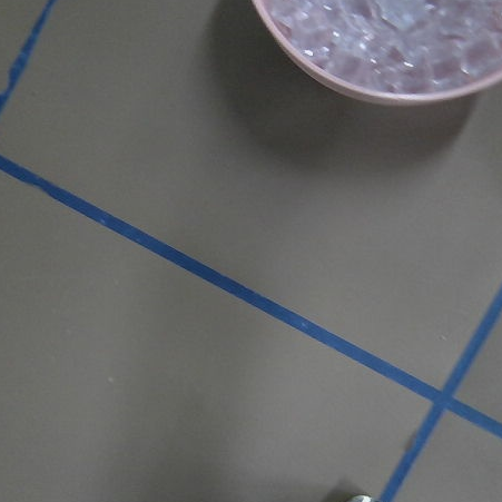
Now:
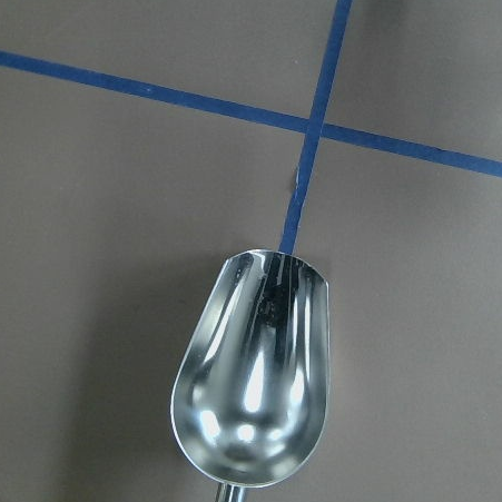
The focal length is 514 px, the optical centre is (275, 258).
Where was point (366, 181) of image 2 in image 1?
[475, 461]
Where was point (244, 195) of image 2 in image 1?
[362, 441]
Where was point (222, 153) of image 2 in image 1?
[353, 397]
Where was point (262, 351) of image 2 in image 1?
out of view
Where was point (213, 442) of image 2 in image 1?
out of view
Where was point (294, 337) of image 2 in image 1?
out of view
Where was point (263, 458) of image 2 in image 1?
out of view
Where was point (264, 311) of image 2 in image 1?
out of view
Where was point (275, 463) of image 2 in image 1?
out of view
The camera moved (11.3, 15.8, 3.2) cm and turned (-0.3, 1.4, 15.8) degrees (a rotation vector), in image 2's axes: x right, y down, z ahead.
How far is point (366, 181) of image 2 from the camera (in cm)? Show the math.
Same point in image 1: (475, 461)
Lens distortion: small
Corrected for the turn = (475, 461) rotated by (0.3, -1.4, -15.8) degrees = (507, 396)
Shift in y = 396 - 181 = 215 px
Pixels from centre = 396 - 258 = 138 px
Depth = (focal length * move down - pixels from centre * move ahead) / shift = (514 * 15.8 - 138 * 3.2) / 215 = (8121.2 - 441.6) / 215 = 7679.6 / 215 = 35.7 cm
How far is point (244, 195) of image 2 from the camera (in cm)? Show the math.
Same point in image 1: (362, 441)
Lens distortion: small
Corrected for the turn = (362, 441) rotated by (0.3, -1.4, -15.8) degrees = (395, 408)
Shift in y = 408 - 195 = 213 px
Pixels from centre = 408 - 258 = 150 px
Depth = (focal length * move down - pixels from centre * move ahead) / shift = (514 * 15.8 - 150 * 3.2) / 213 = (8121.2 - 480) / 213 = 7641.2 / 213 = 35.9 cm
